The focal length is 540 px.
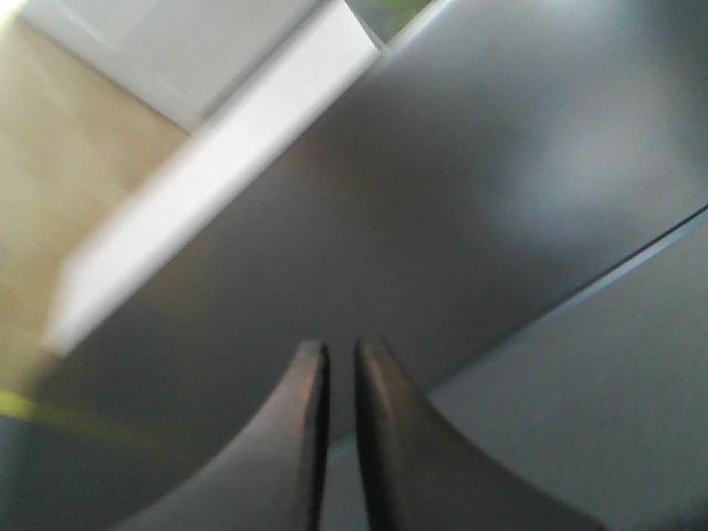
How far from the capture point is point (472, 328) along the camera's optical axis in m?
0.577

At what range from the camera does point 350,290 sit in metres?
0.671

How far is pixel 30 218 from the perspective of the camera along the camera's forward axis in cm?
189.6

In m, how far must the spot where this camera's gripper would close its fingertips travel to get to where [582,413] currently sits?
0.415

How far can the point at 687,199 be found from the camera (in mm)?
493

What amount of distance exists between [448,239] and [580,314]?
19.0 centimetres

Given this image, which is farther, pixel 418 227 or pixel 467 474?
pixel 418 227

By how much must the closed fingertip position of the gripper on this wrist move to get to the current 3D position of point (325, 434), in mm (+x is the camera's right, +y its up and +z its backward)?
(-4, -18, -17)

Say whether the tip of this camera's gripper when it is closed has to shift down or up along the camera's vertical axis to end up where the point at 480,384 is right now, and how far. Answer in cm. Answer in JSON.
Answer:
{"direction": "down", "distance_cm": 11.0}

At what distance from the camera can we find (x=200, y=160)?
1.460 meters

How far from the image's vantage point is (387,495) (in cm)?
10.2

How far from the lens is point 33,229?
73.58 inches

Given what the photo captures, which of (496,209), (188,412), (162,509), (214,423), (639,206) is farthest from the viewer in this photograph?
(214,423)

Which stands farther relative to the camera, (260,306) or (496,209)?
(260,306)

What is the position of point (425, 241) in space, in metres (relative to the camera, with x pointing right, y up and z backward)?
(0.103, -0.001, -0.671)

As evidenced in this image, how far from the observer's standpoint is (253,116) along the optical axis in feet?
4.477

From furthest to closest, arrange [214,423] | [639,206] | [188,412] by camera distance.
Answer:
[214,423], [188,412], [639,206]

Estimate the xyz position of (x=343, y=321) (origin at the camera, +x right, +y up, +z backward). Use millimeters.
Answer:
(2, -99, -674)

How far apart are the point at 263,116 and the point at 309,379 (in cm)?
126.4

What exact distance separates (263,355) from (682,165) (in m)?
0.582

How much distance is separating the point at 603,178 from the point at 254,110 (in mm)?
1007

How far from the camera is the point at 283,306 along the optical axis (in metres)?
0.713

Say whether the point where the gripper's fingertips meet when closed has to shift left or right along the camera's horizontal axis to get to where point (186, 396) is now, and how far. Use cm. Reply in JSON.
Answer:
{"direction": "left", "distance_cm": 21.5}

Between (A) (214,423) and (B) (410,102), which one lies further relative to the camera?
(A) (214,423)

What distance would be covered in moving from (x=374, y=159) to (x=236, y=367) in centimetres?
33.6

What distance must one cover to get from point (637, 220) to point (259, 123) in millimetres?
972

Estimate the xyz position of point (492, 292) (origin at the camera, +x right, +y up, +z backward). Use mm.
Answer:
(161, -55, -583)
